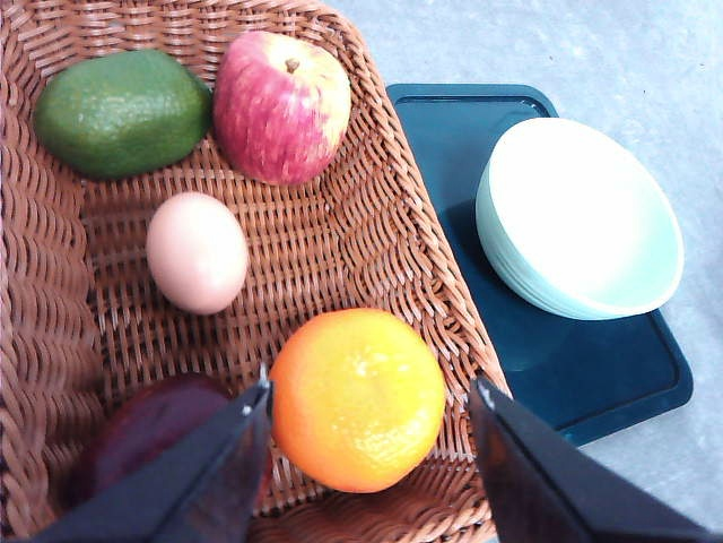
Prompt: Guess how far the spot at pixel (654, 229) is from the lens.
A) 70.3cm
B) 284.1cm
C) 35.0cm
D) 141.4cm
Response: C

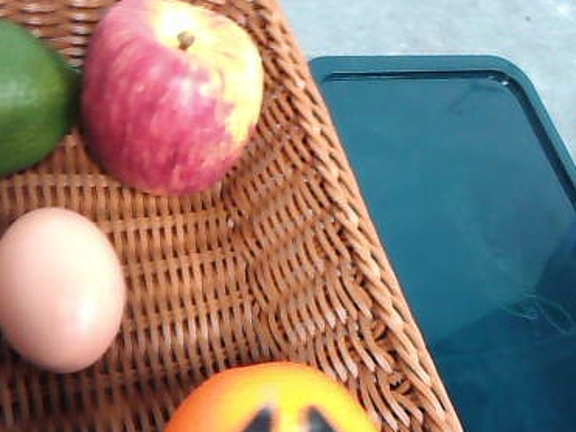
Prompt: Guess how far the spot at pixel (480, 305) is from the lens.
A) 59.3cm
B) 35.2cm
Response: B

